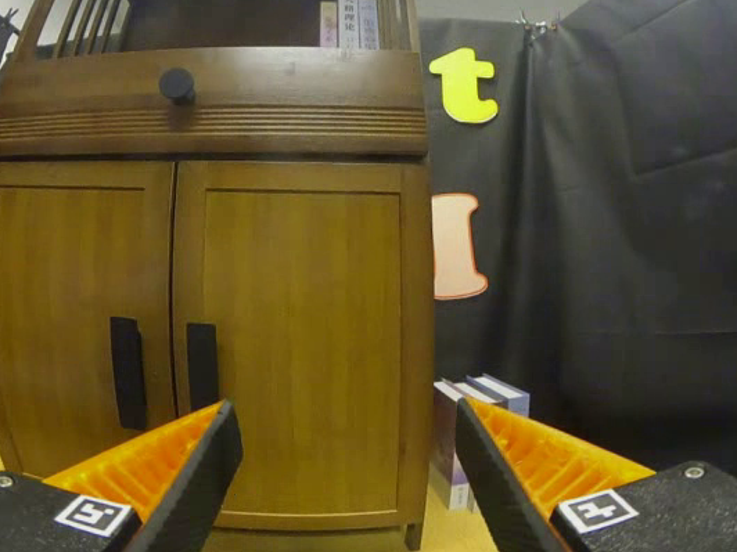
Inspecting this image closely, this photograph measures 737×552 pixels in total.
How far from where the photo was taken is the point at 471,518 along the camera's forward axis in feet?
1.96

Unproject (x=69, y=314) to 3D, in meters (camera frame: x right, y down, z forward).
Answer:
(-0.321, 0.062, 0.406)

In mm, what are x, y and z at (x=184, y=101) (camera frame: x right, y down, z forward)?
(-200, -209, 416)

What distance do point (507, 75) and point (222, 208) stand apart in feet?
3.71

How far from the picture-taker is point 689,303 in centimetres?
66.5

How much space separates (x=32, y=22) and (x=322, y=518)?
85.0 centimetres

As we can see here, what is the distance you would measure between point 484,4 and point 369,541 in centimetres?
173.8

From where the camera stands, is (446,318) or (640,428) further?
(446,318)

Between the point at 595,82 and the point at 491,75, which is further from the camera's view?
the point at 491,75

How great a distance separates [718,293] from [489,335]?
641mm

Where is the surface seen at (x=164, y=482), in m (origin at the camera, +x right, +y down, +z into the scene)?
(-0.055, 0.069, 0.104)

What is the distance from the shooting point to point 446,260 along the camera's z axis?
115.7 centimetres

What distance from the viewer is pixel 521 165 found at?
1.17 m

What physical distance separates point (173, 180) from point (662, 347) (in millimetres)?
862

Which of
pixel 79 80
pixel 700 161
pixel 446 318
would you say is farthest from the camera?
pixel 446 318

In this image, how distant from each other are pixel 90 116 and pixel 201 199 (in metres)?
0.18

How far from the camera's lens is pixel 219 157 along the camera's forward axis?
1.434 feet

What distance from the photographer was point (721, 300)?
0.60 m

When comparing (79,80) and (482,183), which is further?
(482,183)

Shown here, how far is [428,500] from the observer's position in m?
0.66

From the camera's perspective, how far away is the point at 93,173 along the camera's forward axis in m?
0.41

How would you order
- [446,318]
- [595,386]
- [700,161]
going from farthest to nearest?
[446,318]
[595,386]
[700,161]

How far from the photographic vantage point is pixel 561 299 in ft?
3.23
